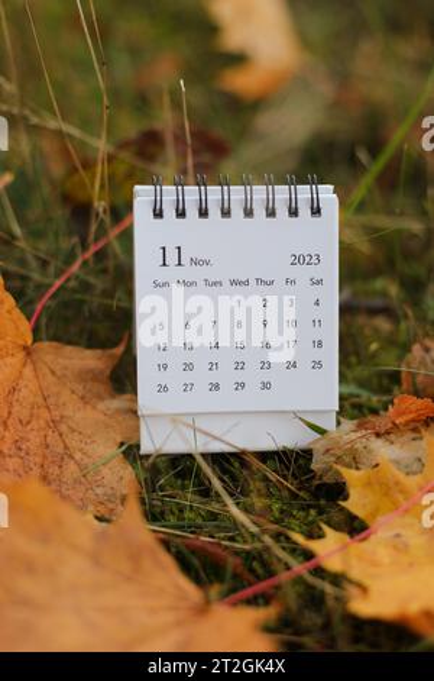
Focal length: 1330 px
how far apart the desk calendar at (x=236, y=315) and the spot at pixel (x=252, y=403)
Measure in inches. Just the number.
1.3
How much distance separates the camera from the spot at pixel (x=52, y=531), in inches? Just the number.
16.7
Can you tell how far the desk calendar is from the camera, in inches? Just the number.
19.9
